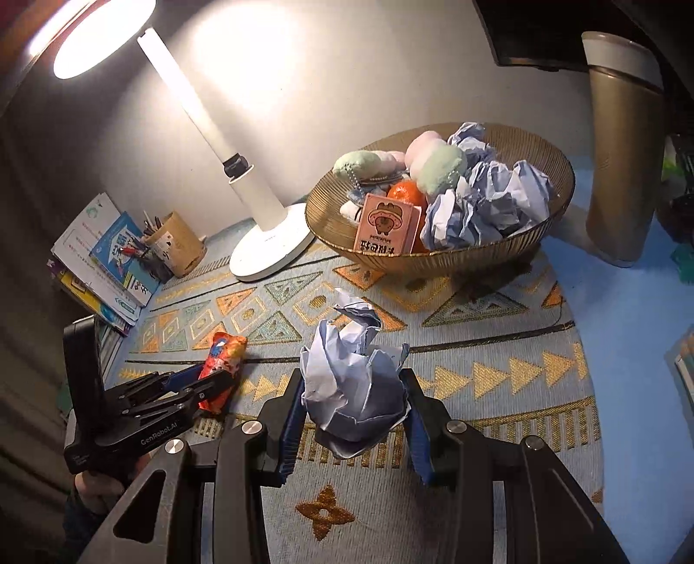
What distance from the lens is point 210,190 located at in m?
0.432

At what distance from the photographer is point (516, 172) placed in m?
0.141

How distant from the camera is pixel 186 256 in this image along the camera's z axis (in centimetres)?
47.6

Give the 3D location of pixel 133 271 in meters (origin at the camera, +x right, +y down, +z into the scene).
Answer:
(-0.534, -0.089, 0.494)

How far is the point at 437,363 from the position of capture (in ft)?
0.604

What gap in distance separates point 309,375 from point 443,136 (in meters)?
0.348

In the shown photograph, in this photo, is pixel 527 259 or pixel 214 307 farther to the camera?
pixel 214 307

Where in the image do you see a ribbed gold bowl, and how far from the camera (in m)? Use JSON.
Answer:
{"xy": [438, 256], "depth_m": 0.146}

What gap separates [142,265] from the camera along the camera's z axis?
0.519 metres

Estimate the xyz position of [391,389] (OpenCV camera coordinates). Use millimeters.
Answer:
(16, 32, 101)

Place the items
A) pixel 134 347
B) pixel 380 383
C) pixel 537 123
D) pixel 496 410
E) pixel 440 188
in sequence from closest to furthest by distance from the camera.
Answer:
pixel 380 383 → pixel 496 410 → pixel 440 188 → pixel 537 123 → pixel 134 347

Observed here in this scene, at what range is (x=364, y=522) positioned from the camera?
0.432 ft

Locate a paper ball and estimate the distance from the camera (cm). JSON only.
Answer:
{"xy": [354, 382], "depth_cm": 9.8}

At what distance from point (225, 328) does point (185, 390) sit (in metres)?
0.140

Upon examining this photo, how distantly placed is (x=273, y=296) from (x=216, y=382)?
12.9 cm

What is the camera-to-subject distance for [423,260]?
15.3 cm

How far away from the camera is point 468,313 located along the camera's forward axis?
0.197 meters

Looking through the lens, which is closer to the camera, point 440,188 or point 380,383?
point 380,383

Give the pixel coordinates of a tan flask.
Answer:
(620, 152)

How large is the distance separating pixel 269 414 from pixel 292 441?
1.3 centimetres
